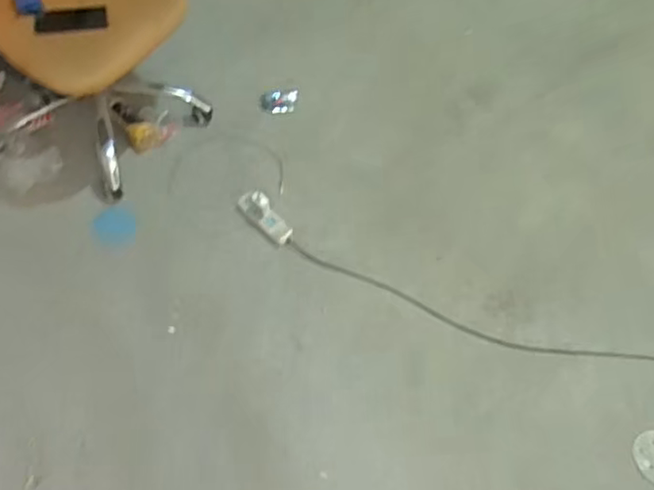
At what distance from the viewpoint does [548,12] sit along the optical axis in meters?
1.967

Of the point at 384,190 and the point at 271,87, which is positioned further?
the point at 271,87

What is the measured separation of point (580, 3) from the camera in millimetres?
1947

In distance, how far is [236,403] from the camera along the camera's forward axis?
1.384 meters

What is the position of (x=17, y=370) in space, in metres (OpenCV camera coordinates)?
(-0.699, 0.284, 1.358)

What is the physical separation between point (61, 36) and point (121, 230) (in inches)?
19.57

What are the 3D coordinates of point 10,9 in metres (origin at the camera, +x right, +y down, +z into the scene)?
(-0.758, -0.564, 1.426)

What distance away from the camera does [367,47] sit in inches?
79.59

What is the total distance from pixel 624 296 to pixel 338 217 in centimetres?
78.4

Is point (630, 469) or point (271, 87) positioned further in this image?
point (271, 87)

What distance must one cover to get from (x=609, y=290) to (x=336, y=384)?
804 millimetres

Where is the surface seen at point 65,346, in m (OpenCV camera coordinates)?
(-0.612, 0.237, 1.414)

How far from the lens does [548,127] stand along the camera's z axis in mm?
1752

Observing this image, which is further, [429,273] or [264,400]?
[429,273]

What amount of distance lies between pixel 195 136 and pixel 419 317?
2.612ft

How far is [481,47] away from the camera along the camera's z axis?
77.87 inches

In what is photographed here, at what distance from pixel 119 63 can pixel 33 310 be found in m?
0.631

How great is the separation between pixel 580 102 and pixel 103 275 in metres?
1.388

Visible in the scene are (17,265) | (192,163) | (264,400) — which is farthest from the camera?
(192,163)

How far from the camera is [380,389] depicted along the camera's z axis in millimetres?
1414

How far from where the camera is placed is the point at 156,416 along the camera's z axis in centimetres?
133.9

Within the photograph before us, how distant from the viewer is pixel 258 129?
176.5cm

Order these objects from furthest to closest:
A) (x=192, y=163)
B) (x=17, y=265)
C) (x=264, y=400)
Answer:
(x=192, y=163), (x=17, y=265), (x=264, y=400)
